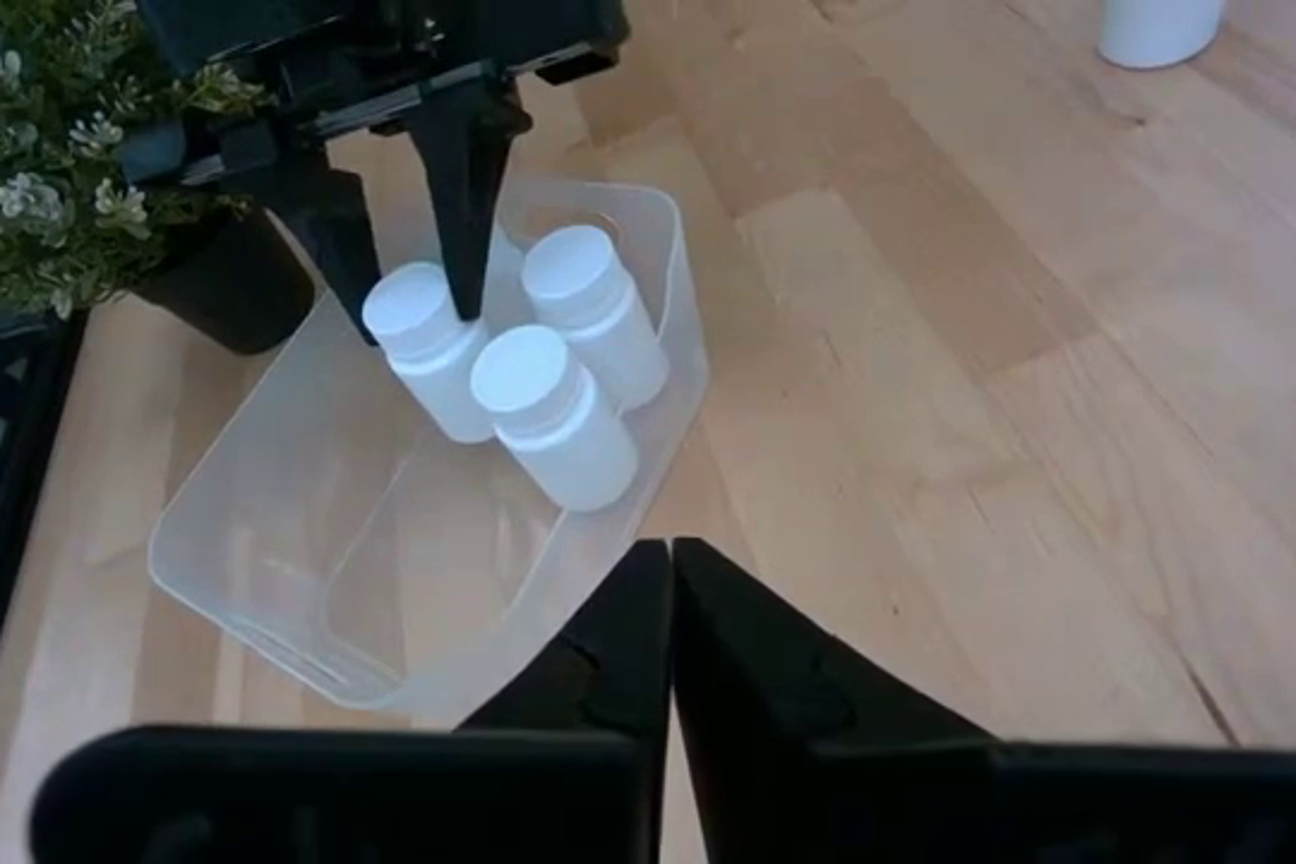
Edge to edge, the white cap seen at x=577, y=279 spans 1.3 in.
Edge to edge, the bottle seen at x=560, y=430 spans 1.5 in.
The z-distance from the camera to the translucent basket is 13.5 in.
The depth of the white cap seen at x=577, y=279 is 10.8 in.
